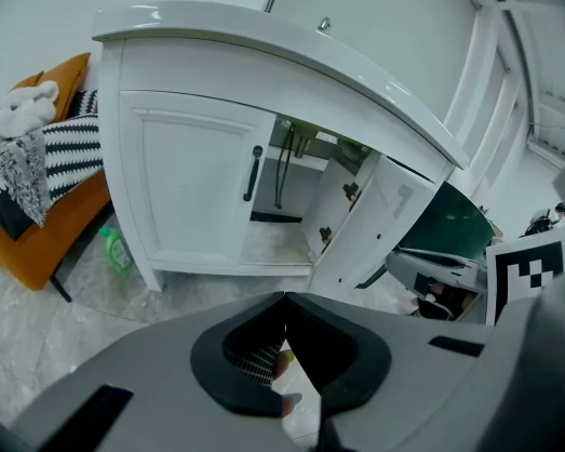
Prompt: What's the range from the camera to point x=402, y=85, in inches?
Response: 7.9

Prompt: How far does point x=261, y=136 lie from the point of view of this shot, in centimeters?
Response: 27.3

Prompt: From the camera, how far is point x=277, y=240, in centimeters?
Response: 65.3

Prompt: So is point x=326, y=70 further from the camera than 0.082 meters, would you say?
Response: yes

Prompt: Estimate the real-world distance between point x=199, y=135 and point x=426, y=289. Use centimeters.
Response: 38.4

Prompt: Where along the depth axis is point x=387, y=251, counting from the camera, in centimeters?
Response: 18.7

